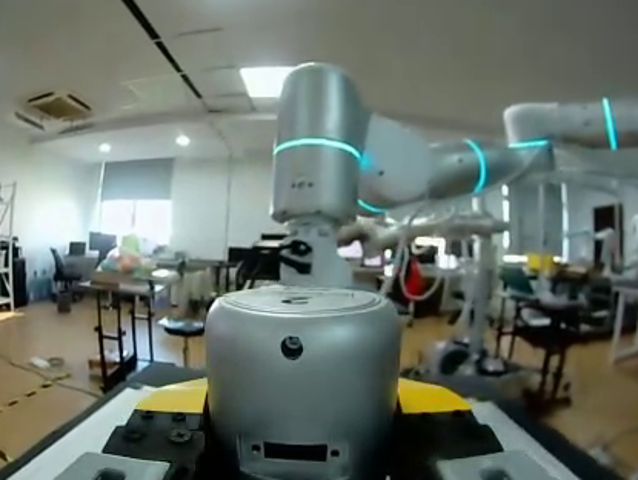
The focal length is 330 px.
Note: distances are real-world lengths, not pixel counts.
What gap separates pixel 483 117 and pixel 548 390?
3.072m

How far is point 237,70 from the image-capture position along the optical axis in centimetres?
269.2

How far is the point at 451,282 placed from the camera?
4.598 m

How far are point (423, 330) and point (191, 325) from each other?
2886 mm

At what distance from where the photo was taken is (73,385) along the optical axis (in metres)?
1.604

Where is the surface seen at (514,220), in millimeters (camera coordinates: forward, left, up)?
(4767, -3279, 324)

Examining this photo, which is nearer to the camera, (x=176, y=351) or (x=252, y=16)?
(x=252, y=16)

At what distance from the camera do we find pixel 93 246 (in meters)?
4.457

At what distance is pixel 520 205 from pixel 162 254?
19.087 feet

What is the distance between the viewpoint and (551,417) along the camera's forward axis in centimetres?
140.1

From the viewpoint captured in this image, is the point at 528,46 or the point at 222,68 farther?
the point at 222,68

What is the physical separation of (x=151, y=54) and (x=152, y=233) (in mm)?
3081

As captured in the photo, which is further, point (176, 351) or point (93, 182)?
point (93, 182)

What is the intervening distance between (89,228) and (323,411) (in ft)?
20.607

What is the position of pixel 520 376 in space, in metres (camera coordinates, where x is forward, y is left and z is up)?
(1.561, -1.215, -0.811)

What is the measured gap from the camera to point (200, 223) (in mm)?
4775

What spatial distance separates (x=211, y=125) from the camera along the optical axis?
148.56 inches

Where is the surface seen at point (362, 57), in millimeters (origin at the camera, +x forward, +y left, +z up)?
(2486, -381, 1572)

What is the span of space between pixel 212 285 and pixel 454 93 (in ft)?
11.316

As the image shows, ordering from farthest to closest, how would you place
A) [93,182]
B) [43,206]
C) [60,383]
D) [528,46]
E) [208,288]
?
[93,182] → [43,206] → [208,288] → [528,46] → [60,383]

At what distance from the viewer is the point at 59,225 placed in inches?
162.95

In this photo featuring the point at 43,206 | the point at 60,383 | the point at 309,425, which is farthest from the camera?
the point at 43,206

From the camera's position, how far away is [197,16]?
183.0cm
